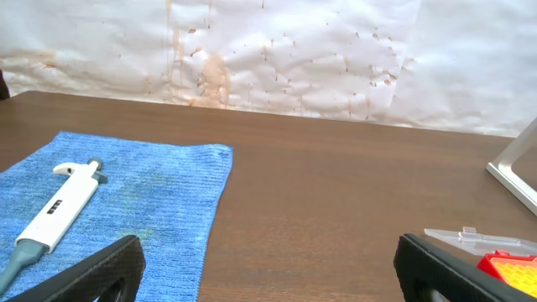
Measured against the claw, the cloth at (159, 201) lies left.
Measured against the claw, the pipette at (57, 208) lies left.
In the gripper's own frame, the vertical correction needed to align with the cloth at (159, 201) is 135 mm down.
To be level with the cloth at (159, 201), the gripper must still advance 199 mm.
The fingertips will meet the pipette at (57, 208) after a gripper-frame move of 232 mm to the left, 109 mm down and 147 mm forward.
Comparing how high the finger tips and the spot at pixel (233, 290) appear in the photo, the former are higher.
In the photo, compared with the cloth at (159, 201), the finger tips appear lower.
